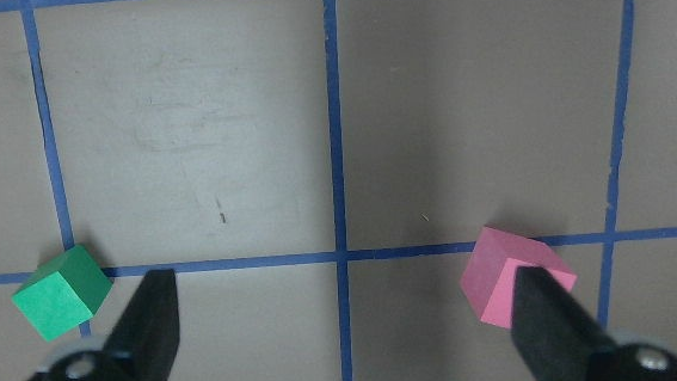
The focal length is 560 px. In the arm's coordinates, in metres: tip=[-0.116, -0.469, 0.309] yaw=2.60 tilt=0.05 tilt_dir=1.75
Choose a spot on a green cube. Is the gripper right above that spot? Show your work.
Green cube: pixel (62, 292)
Spot straight below the gripper: (315, 100)
Offset right in the picture ≈ -0.205 m
Offset up in the picture ≈ -0.141 m
Picture right, in the arm's axes = (cos(yaw), sin(yaw)) = (cos(2.60), sin(2.60)) = (-0.857, 0.516)
Picture up, in the arm's axes = (-sin(yaw), cos(yaw)) = (-0.516, -0.857)
Move = offset right × picture right + offset up × picture up = -0.205 × (-0.857, 0.516) + (-0.141) × (-0.516, -0.857) = (0.248, 0.015) m
Goal = tip + move = (-0.116, -0.469) + (0.248, 0.015) = (0.132, -0.454) m
Distance to move = √(0.248² + 0.015²) = 0.248 m
Lined up (within 0.02 m)? 0.248 ≥ 0.02, so no
